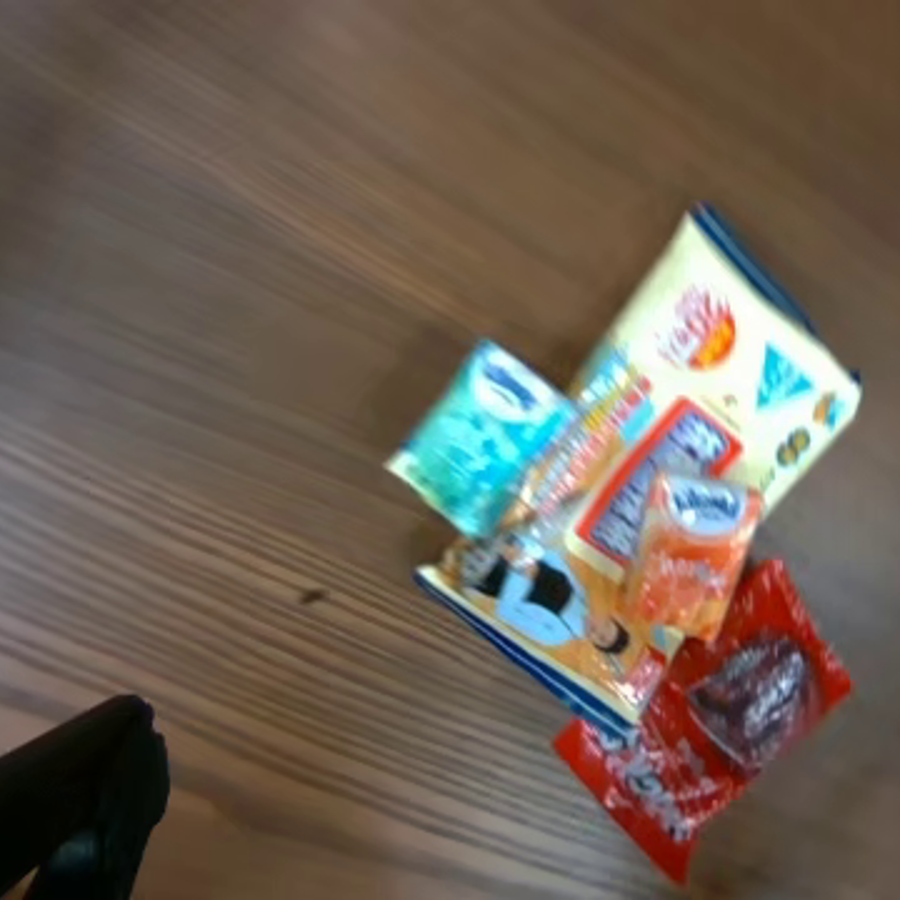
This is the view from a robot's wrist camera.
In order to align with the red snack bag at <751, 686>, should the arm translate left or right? Easy: right.
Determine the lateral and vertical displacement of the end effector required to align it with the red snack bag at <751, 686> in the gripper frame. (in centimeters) It's 9.5 centimeters to the right and 22.9 centimeters down in the gripper's frame.
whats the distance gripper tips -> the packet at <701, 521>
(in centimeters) 27.7 centimeters, roughly.
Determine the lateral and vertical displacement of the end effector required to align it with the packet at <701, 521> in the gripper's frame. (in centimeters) To line the gripper up with the packet at <701, 521> in its own frame, it should move 5.8 centimeters to the right and 11.7 centimeters down.
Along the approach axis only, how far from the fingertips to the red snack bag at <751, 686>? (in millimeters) Approximately 261 millimeters.
